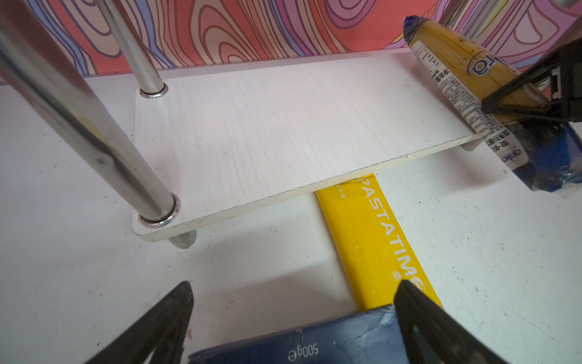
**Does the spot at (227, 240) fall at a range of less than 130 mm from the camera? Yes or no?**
no

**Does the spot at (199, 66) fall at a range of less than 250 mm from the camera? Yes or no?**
no

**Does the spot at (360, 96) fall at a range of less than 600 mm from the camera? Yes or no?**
yes

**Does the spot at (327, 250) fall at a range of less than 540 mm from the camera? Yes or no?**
yes

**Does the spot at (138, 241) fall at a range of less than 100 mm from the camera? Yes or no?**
no

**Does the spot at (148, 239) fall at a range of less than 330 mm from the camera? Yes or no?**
yes

